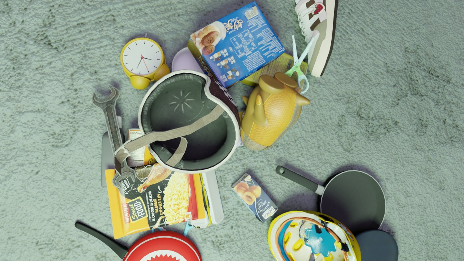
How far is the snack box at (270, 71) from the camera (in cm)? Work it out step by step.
Endpoints: (240, 82), (307, 65)
True size ≈ 19.6 cm
Apparent size = √((307 - 240)² + (82 - 65)²) = 69 px
Focal length ≈ 330 px
Depth = focal length × true size / apparent size = 330 × 19.6 / 69 = 93.7 cm
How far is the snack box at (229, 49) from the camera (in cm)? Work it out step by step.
Endpoints: (201, 66), (269, 24)
True size ≈ 20.7 cm
Apparent size = √((269 - 201)² + (66 - 24)²) = 80 px
Depth = focal length × true size / apparent size = 330 × 20.7 / 80 = 85.4 cm
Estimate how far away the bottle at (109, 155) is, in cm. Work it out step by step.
Endpoints: (117, 116), (104, 187)
True size ≈ 18.1 cm
Apparent size = √((117 - 104)² + (187 - 116)²) = 72 px
Depth = focal length × true size / apparent size = 330 × 18.1 / 72 = 83.0 cm
